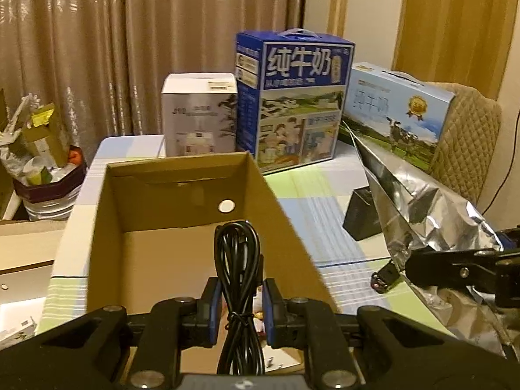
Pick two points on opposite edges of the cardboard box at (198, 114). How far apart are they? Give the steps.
True span ~ 13.4 cm
Edge pixels: (162, 114), (235, 114)
Apparent span = 235 - 162 = 73 px
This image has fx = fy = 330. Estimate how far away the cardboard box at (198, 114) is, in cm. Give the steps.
Depth = focal length * true span / apparent span = 330 * 13.4 / 73 = 60.6 cm
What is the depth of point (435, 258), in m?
0.15
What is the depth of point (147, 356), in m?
0.07
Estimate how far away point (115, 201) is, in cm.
47.2
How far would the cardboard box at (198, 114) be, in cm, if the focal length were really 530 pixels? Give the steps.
Depth = focal length * true span / apparent span = 530 * 13.4 / 73 = 97.3 cm
